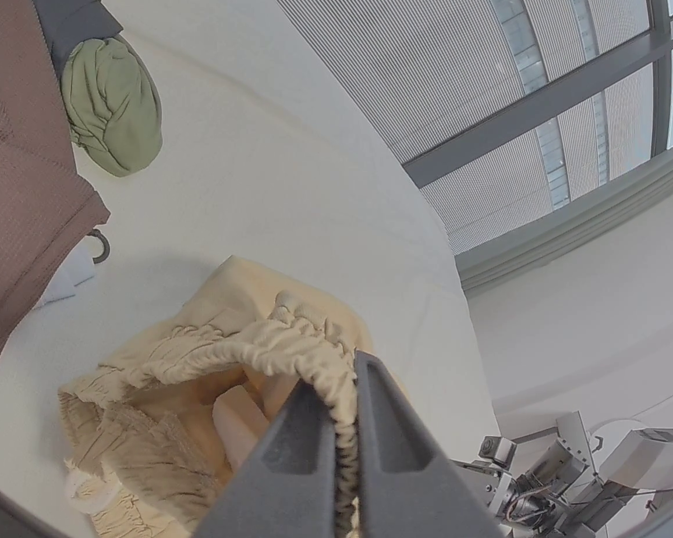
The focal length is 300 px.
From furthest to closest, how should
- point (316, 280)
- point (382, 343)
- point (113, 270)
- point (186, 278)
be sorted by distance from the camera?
point (382, 343) → point (316, 280) → point (186, 278) → point (113, 270)

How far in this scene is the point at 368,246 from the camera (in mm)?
614

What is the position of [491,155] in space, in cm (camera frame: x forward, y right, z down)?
(134.2, 79.1, -54.3)

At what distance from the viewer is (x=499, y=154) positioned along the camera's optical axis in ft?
4.372

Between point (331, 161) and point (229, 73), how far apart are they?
285mm

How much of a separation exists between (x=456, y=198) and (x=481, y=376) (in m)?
0.940

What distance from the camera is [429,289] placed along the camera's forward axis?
0.889 m

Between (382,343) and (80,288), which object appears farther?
(382,343)

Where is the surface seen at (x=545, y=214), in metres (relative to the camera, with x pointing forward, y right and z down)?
(1.643, 1.316, -0.287)

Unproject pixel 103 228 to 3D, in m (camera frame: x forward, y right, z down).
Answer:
(0.197, -0.179, -0.023)

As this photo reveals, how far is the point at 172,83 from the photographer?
0.283 metres

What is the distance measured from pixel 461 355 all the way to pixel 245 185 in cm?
86.3

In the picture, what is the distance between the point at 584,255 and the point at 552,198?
53.2 cm

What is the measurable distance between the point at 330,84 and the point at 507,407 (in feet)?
6.942

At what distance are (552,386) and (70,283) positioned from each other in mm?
2279

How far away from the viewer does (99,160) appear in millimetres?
200

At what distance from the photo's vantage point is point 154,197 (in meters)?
0.241

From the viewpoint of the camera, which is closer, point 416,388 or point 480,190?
point 416,388

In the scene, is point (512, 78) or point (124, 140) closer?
point (124, 140)

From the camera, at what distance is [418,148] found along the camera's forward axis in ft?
4.603

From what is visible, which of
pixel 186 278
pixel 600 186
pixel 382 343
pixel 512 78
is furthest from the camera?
pixel 600 186

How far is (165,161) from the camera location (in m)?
0.259

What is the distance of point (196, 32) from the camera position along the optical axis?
1.108ft
